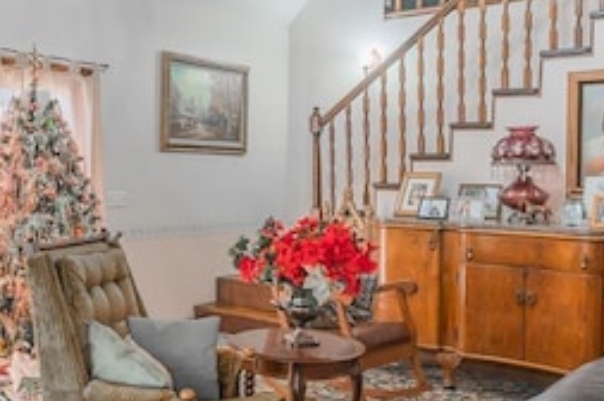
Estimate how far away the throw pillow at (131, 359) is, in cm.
265.4
